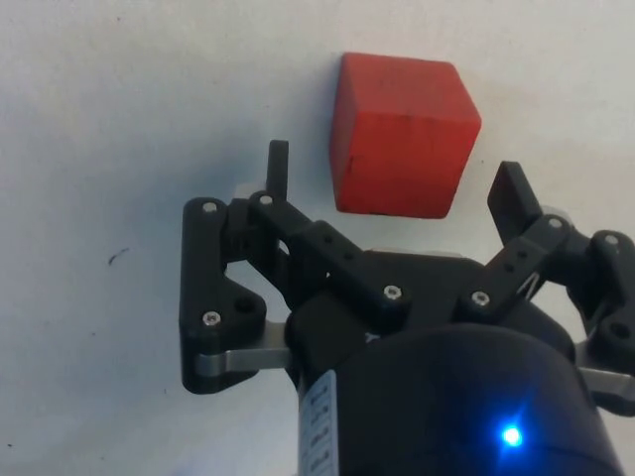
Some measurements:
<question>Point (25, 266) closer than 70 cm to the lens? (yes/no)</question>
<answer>yes</answer>
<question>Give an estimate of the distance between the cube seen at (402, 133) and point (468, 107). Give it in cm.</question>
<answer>3</answer>
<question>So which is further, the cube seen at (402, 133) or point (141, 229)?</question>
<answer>point (141, 229)</answer>
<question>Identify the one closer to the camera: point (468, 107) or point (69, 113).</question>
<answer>point (468, 107)</answer>
